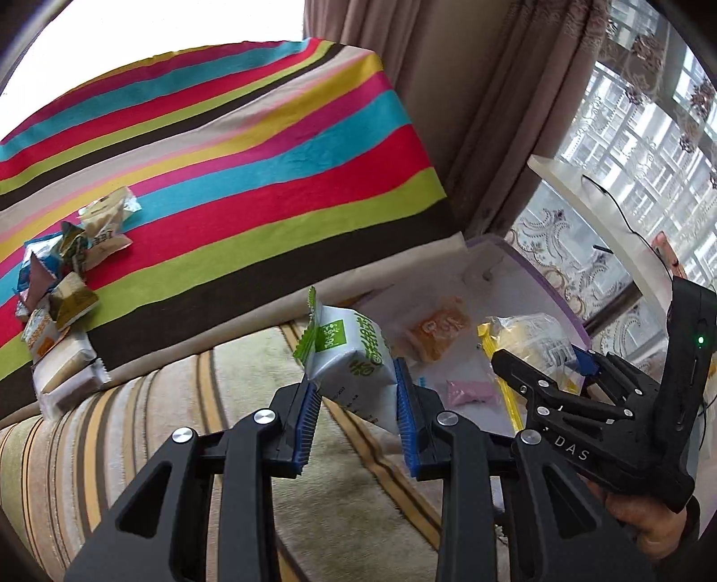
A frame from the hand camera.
Please tell me the depth of point (x=208, y=346) as seen from the camera.
=> 17.7 centimetres
What depth would a depth sensor at the camera report for point (x=427, y=430)?
=> 7.6 centimetres
Which of point (x=472, y=207) or point (x=351, y=212) is the shorter distance from the camera?
=> Point (x=351, y=212)
Depth of point (x=586, y=198) from the viewer?
=> 33.8 centimetres
